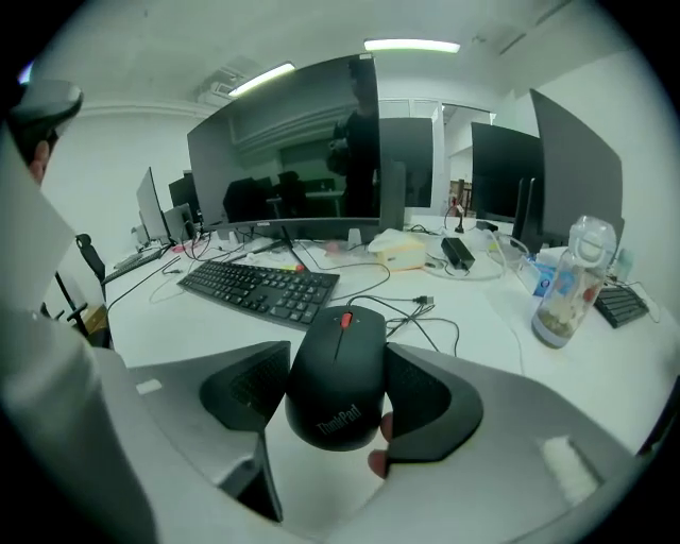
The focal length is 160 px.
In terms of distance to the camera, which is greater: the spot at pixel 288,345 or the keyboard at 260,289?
keyboard at 260,289
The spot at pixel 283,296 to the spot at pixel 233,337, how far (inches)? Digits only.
4.1
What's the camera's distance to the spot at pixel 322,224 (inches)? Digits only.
14.6
